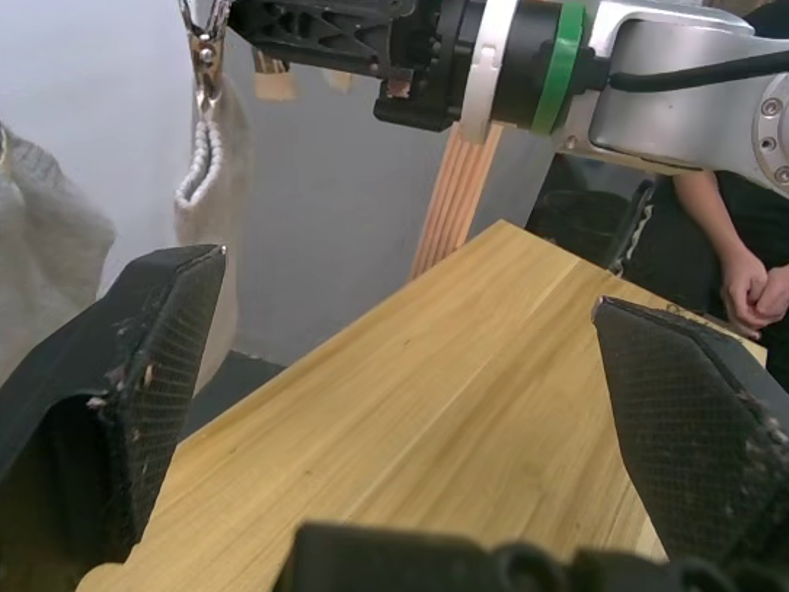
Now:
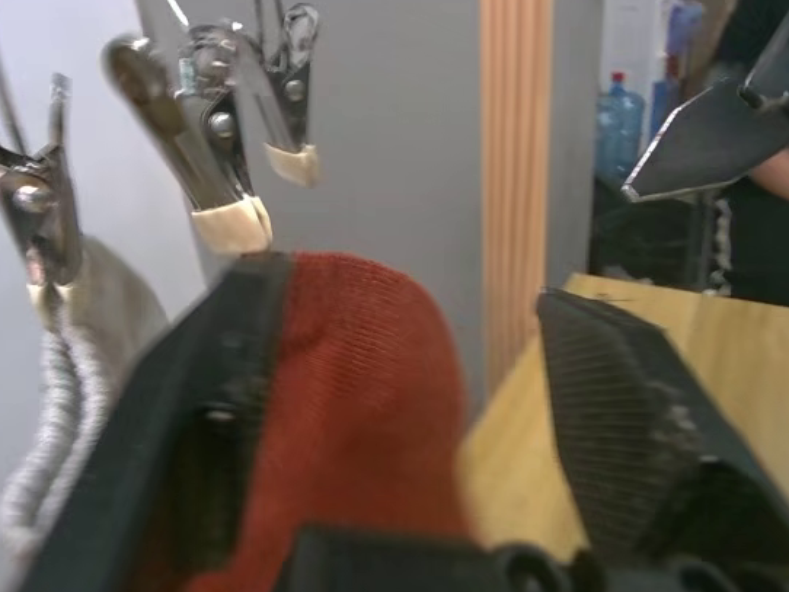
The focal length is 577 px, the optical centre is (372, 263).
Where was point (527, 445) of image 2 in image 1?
[423, 312]
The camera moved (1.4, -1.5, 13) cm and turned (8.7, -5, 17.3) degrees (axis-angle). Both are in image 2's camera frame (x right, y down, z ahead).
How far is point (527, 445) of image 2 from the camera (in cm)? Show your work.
Same point in image 1: (423, 312)
Lens distortion: small
With the camera's turn undone = (423, 312) rotated by (-8.7, 5, -17.3) degrees = (502, 376)
Shift in y = 376 - 445 = -69 px
Pixels from centre = 376 - 263 = 113 px
Depth = (focal length × move down - pixels from centre × move ahead) / shift = (577 × (-1.5) - 113 × 13) / (-69) = (-865.5 - 1469) / (-69) = -2334.5 / (-69) = 33.8 cm
